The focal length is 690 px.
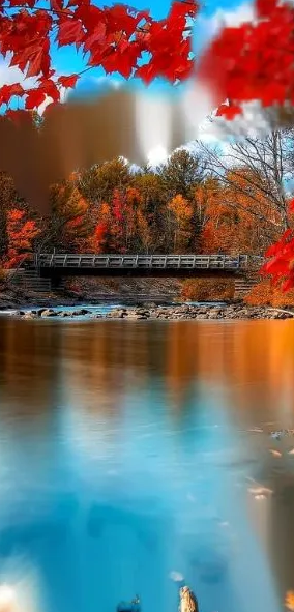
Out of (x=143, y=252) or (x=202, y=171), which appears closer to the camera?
(x=202, y=171)

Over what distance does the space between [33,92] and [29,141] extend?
52888 millimetres

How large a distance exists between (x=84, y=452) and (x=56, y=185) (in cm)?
4470

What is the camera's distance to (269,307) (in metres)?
27.7

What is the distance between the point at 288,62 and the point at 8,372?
9172 mm

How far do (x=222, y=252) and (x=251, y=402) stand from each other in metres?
50.0

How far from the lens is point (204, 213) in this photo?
59.7 m

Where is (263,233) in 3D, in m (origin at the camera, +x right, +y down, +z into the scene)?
(5.32, -3.31, 31.68)

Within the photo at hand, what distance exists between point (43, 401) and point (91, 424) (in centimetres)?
148

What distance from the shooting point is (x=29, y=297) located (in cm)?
3692

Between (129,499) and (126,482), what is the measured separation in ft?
1.29

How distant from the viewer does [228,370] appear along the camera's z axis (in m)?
11.1

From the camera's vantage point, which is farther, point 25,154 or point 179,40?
point 25,154

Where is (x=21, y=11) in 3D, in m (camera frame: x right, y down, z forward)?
(-0.78, -1.81, 4.27)

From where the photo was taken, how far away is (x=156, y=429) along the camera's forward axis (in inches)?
265

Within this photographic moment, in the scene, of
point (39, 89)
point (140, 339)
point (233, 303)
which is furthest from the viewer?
point (233, 303)

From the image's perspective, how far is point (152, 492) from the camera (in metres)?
4.65

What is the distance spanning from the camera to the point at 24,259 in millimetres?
43193

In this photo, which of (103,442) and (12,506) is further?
(103,442)

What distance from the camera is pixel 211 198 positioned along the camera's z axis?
30415 mm

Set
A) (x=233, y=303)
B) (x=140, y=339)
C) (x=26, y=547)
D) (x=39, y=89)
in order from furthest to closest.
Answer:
(x=233, y=303)
(x=140, y=339)
(x=39, y=89)
(x=26, y=547)

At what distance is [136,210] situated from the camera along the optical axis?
60500mm

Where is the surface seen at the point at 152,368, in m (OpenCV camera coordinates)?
(0.09, 1.04, 11.48)
